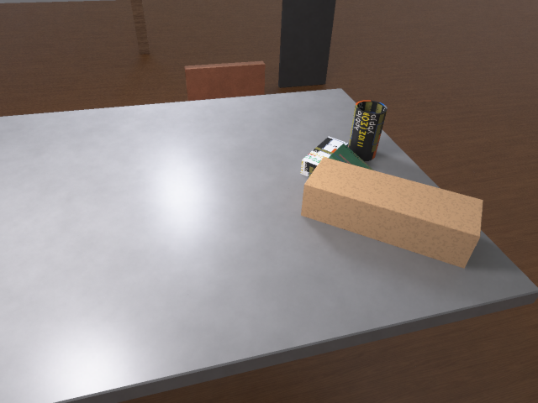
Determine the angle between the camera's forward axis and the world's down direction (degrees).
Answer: 51
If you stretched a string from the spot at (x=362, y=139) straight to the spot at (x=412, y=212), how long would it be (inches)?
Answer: 9.4
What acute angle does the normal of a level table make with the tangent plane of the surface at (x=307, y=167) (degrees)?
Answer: 1
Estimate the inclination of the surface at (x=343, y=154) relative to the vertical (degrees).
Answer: 64
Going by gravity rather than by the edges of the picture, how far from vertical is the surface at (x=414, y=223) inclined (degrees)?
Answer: 0
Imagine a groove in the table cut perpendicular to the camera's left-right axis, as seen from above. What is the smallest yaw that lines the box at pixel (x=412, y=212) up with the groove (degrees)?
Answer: 66
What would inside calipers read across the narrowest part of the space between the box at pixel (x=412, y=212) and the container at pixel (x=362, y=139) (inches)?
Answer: 4.7
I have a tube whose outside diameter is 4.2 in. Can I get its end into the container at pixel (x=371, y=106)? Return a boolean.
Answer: false
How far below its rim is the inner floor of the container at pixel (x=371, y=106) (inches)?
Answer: 3.8
